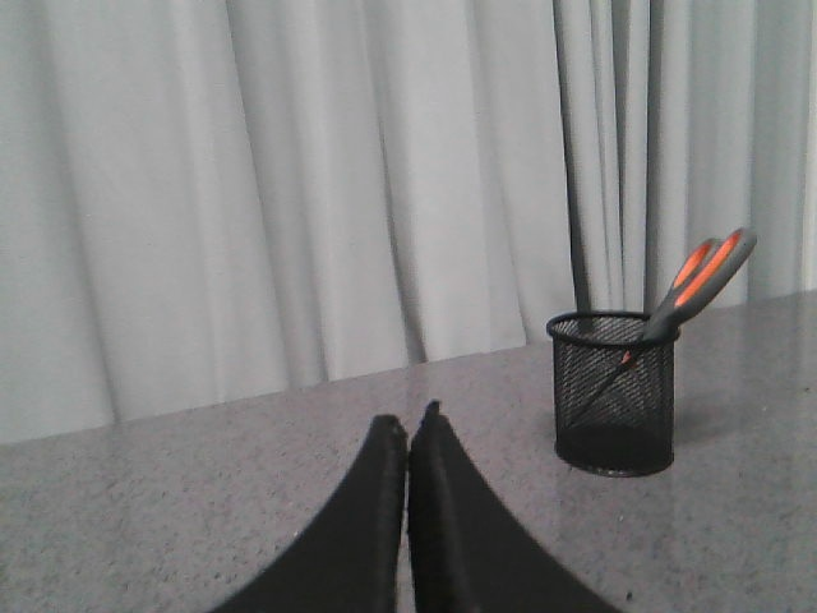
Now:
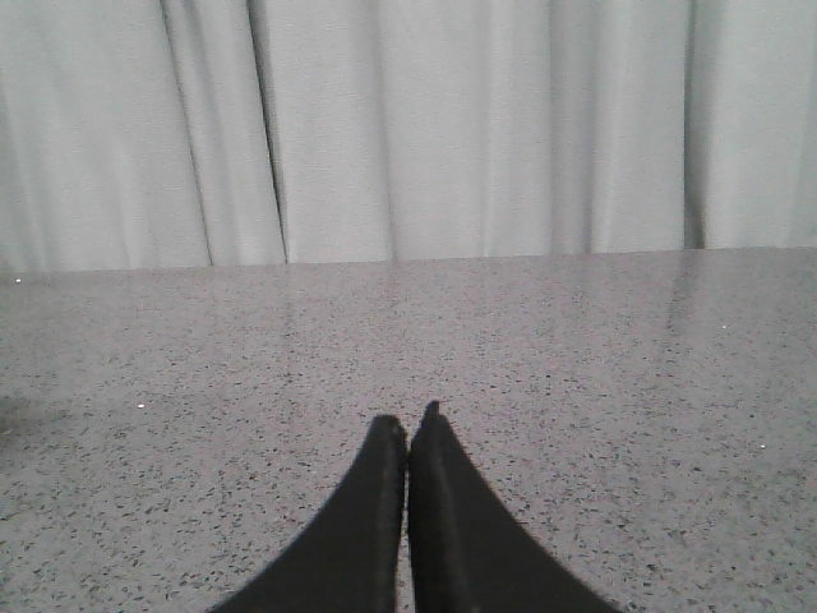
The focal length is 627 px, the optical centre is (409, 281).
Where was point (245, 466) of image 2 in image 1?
out of view
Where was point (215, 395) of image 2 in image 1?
out of view
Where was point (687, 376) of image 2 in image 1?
hidden
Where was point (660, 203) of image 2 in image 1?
[383, 328]
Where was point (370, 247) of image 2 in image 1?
[81, 415]
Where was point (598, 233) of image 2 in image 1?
[330, 363]
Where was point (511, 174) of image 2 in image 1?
[235, 318]
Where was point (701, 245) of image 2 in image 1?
[425, 360]
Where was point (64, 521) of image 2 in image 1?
out of view
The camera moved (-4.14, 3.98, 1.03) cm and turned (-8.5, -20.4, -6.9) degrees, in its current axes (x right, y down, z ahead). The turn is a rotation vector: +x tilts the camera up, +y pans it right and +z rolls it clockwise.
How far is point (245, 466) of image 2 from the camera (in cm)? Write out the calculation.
Match in image 1: out of view, so can't triangulate
Depth ≈ 30.4 cm
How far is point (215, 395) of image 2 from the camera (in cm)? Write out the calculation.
Match in image 1: out of view, so can't triangulate
Depth ≈ 37.3 cm
